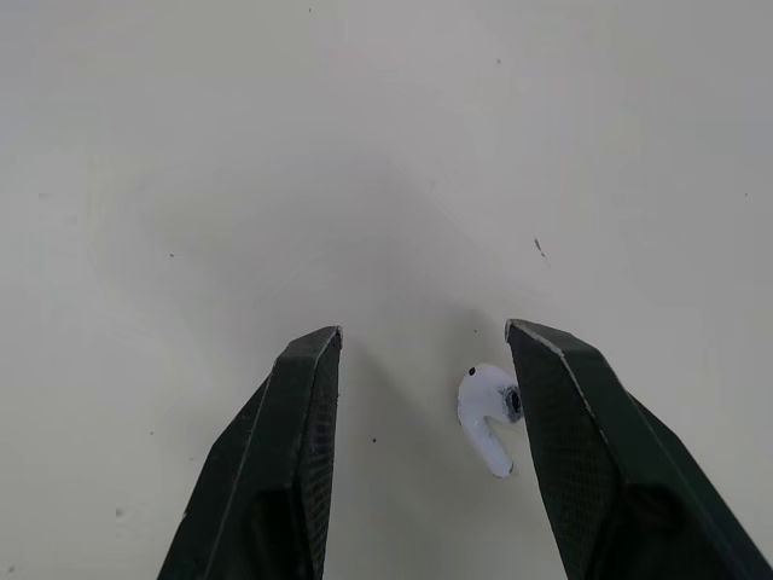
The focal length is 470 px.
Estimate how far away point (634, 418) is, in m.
0.064
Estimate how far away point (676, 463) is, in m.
0.061
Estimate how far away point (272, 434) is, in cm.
6.5
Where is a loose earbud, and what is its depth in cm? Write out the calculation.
Pixel: (487, 405)
Edges: (486, 462), (492, 365)
Span in pixels = sqrt((492 - 486)**2 + (462 - 365)**2) = 97 px
Physical span ~ 2.3 cm
Distance = focal length * physical span / span in pixels = 470 * 2.3 / 97 = 11.1 cm
